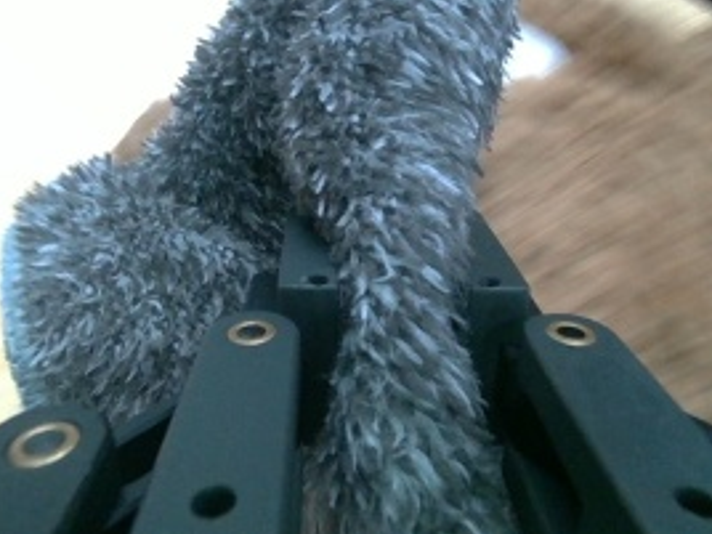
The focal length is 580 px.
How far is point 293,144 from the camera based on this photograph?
0.323 feet

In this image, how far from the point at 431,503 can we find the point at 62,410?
0.044 metres

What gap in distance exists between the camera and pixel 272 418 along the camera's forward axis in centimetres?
6.1

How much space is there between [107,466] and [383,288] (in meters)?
0.041

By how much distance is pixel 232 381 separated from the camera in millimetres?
67

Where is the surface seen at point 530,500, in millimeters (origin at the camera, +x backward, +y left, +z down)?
(-70, -21, 28)

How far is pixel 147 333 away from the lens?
10.8 cm

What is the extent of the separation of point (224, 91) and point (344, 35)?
0.036 m

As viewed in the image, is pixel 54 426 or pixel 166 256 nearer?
pixel 54 426

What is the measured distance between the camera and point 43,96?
27.7cm

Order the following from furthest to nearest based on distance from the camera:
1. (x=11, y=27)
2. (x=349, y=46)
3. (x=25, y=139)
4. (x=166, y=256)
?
(x=11, y=27)
(x=25, y=139)
(x=166, y=256)
(x=349, y=46)

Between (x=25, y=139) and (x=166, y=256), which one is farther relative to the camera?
(x=25, y=139)

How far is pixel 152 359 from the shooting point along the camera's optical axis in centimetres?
10.5

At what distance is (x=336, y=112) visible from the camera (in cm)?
9.5

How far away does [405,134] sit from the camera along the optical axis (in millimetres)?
92

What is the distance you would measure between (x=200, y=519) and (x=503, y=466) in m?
0.043

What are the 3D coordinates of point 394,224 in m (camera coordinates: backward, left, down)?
(-0.086, -0.006, -0.006)

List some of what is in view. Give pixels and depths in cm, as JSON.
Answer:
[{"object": "grey fuzzy cloth", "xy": [362, 203], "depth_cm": 8.9}]
